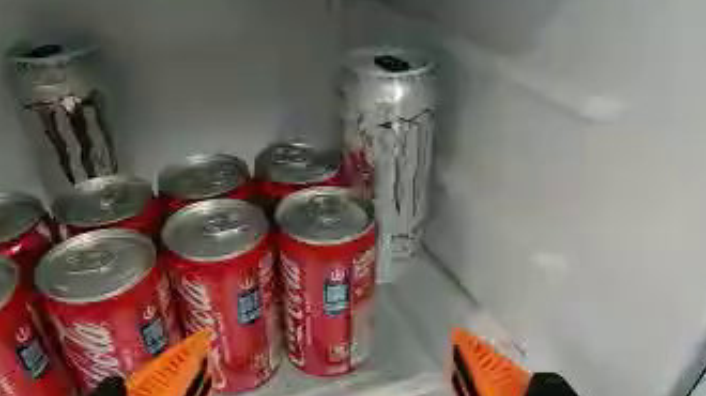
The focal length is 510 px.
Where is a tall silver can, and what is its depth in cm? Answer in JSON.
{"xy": [388, 95], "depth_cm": 30.0}
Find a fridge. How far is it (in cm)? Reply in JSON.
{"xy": [670, 63], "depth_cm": 19.4}
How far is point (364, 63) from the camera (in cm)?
31.3
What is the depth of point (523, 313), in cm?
31.5
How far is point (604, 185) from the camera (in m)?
0.237
